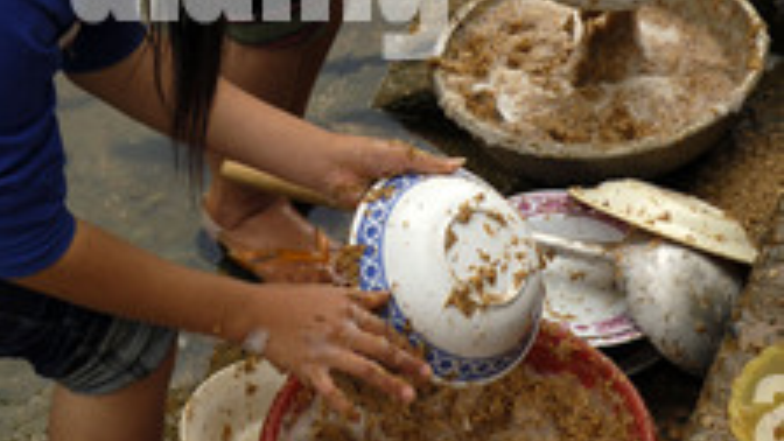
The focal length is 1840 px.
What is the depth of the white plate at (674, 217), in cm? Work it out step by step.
Edges: (569, 189), (758, 253)
True size ≈ 32.6 cm
Size in the image = √((758 − 569)² + (253 − 189)²) = 200 px
Depth = focal length × true size / size in the image = 1840 × 32.6 / 200 = 299.9 cm
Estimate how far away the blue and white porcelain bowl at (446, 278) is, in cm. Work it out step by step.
Edges: (458, 171), (457, 386)
True size ≈ 30.2 cm
Size in the image = √((458 − 457)² + (386 − 171)²) = 215 px
Depth = focal length × true size / size in the image = 1840 × 30.2 / 215 = 258.5 cm
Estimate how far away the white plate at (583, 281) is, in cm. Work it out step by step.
Edges: (559, 189), (606, 350)
True size ≈ 28.3 cm
Size in the image = √((606 − 559)² + (350 − 189)²) = 168 px
Depth = focal length × true size / size in the image = 1840 × 28.3 / 168 = 310.0 cm
